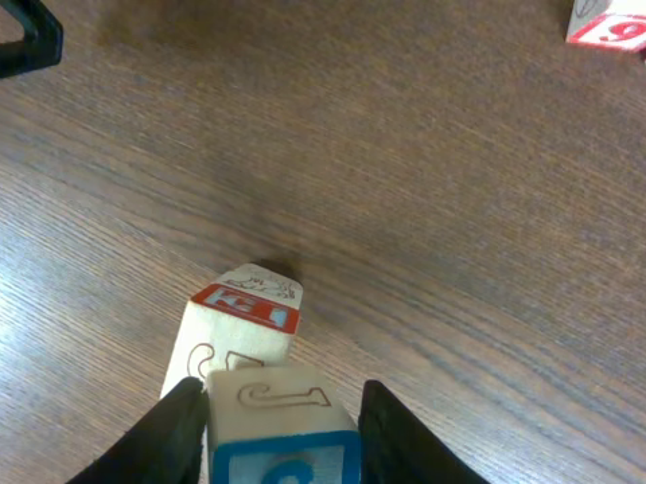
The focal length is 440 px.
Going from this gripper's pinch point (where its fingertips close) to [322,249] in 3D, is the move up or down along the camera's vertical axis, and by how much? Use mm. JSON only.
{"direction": "up", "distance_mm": 31}

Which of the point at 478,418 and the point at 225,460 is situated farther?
the point at 478,418

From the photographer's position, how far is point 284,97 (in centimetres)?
19.6

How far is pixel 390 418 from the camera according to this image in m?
0.075

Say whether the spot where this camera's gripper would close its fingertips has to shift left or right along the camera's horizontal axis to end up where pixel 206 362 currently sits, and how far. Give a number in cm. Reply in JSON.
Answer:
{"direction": "left", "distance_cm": 2.1}

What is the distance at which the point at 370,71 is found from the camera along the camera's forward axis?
0.195m

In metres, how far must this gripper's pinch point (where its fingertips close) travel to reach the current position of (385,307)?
0.114

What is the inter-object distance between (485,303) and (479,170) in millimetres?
59

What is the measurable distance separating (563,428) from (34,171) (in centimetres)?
27.4

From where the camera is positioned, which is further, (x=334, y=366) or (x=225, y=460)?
(x=334, y=366)

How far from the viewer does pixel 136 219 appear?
0.656 feet

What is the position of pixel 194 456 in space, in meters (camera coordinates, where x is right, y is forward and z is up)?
(-0.025, 0.083, -0.042)

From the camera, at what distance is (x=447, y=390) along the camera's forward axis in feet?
0.671

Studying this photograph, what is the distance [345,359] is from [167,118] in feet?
0.456

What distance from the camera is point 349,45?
19.5 cm

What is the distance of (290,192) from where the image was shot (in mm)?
199

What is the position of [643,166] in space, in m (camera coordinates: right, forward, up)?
(0.135, 0.198, 0.032)

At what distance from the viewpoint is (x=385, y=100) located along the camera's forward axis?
0.644ft

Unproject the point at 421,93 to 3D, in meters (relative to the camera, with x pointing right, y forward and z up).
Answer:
(0.043, 0.196, 0.065)

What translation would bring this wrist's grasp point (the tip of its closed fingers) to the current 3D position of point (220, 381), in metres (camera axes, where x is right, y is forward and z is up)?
(-0.013, 0.003, 0.003)

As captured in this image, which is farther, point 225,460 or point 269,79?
point 269,79

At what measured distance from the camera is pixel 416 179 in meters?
0.198

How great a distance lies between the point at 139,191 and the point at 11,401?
128mm

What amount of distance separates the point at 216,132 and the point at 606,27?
0.163 meters

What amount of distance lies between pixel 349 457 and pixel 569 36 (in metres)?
0.192
